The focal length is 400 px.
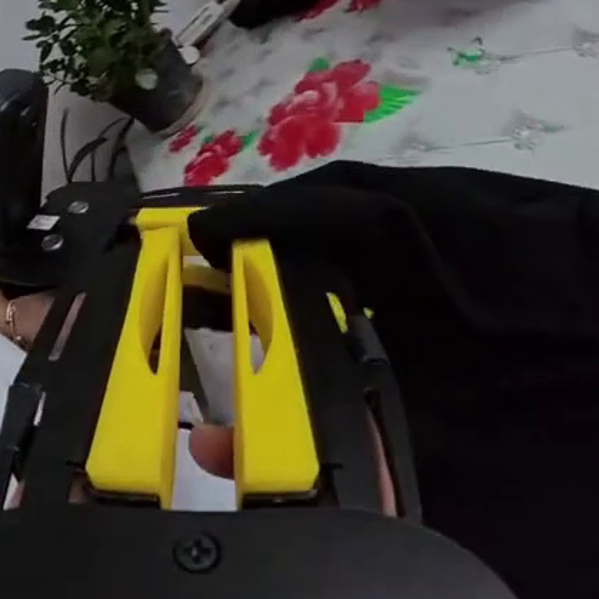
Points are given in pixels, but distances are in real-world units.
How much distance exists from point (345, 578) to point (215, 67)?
111.1 centimetres

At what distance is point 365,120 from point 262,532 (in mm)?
530

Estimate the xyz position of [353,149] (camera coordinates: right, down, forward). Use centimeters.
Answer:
(7.5, -18.5, 49.1)

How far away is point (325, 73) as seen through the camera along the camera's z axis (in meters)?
0.608

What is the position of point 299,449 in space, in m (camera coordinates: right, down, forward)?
(0.001, 0.026, 0.070)

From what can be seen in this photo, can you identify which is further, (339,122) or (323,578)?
(339,122)

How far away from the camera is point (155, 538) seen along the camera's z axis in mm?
48

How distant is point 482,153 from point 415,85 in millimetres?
162

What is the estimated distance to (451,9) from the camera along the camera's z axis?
49.3cm

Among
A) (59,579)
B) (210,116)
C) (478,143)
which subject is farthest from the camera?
(210,116)

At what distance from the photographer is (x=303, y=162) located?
1.766ft

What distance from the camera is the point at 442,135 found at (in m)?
0.421

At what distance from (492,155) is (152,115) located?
2.382 feet

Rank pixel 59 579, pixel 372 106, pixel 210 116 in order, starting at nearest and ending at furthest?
pixel 59 579, pixel 372 106, pixel 210 116

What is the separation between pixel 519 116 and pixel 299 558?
1.479ft

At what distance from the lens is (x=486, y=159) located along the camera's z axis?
0.376m

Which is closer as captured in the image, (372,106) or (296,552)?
(296,552)

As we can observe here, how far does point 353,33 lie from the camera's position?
2.006ft

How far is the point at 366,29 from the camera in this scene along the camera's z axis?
593 mm

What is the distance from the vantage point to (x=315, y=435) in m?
0.074

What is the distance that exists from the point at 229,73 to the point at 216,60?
6.30 inches

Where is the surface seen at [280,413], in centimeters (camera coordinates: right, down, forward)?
(-0.3, 2.1, 7.4)
